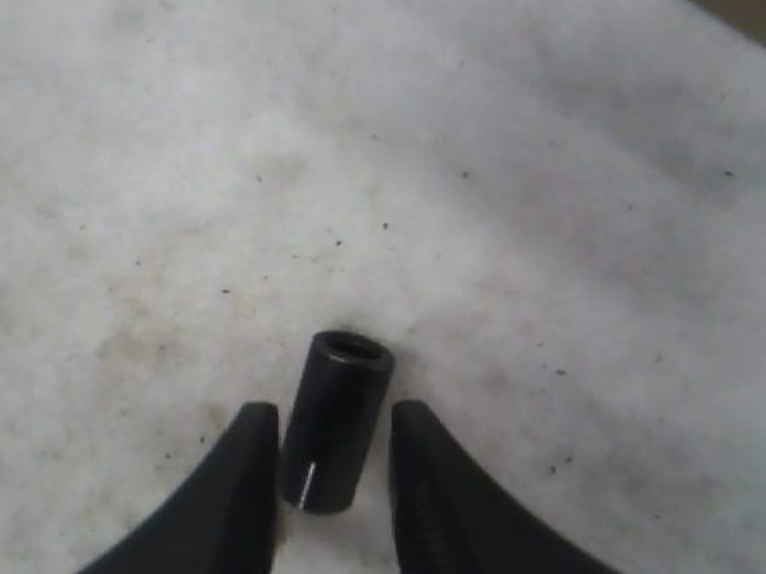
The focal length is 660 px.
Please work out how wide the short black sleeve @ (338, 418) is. Around 17 mm across.
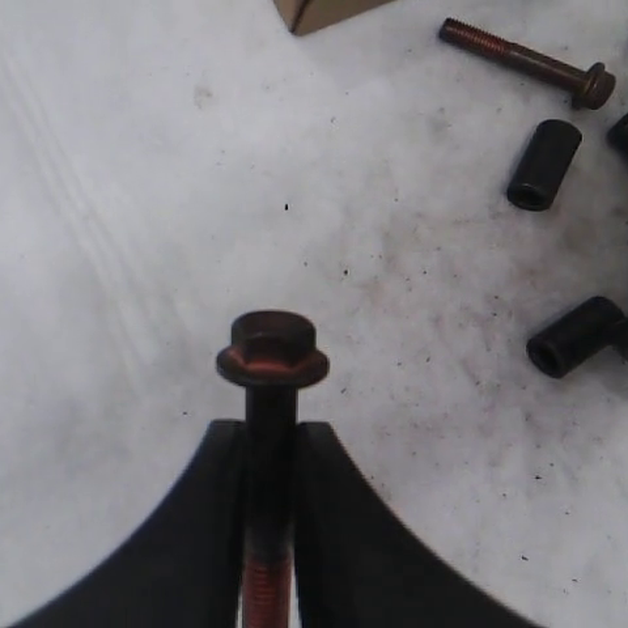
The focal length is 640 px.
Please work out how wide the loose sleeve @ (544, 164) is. Around 18 mm across.
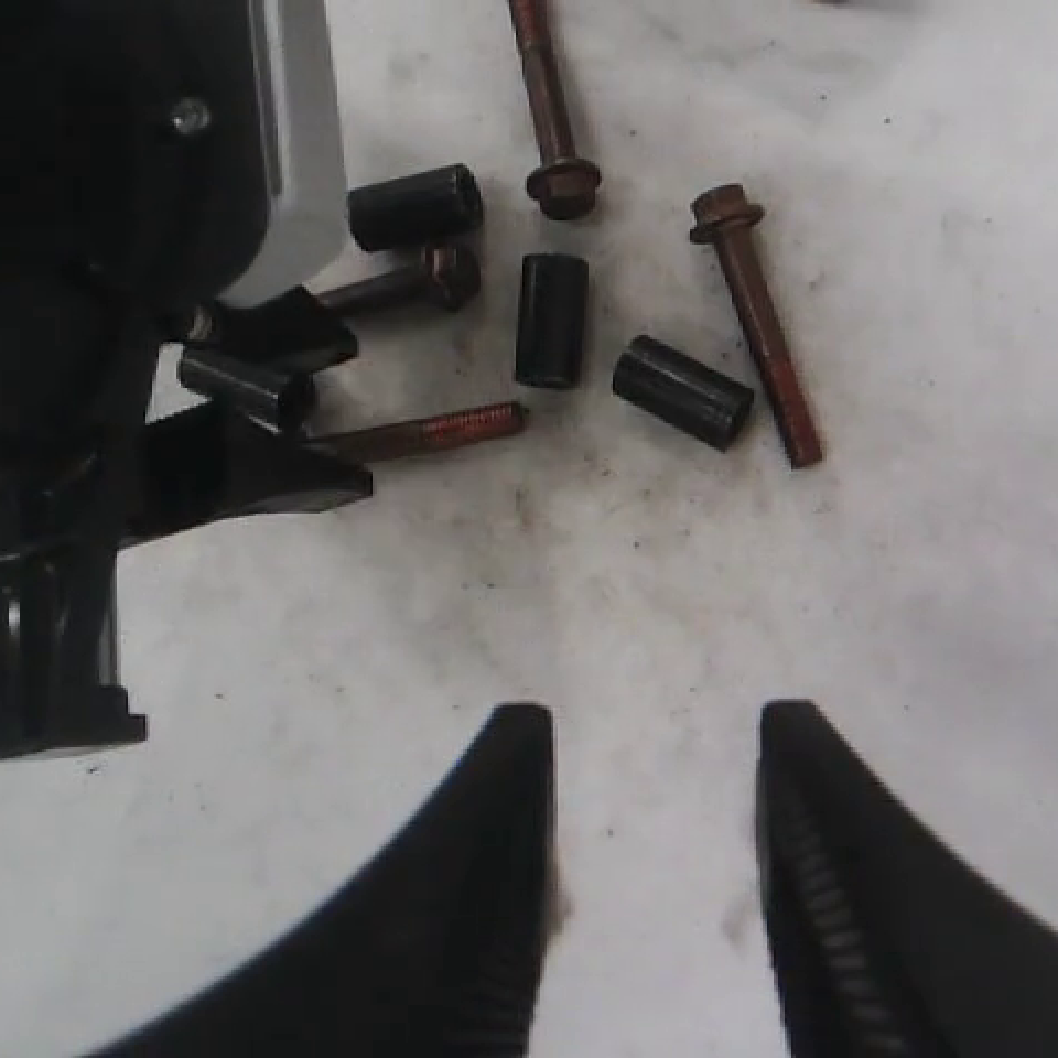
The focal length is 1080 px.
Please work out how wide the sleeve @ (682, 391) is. Around 17 mm across.
